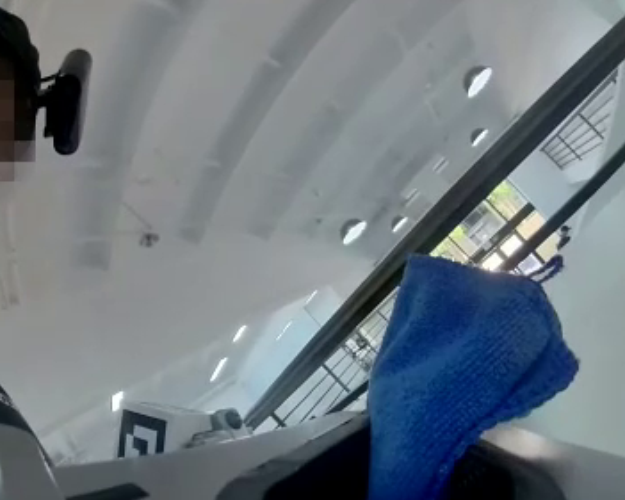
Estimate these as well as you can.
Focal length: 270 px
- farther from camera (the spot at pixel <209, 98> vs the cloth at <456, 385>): The spot at pixel <209, 98>
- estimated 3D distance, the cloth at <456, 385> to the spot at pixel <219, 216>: 15 feet
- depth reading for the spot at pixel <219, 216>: 14 feet
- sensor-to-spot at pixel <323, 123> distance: 13 feet
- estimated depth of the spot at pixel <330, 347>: 3 feet
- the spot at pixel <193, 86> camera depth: 9 feet
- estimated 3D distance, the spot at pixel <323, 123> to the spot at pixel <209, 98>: 6 feet
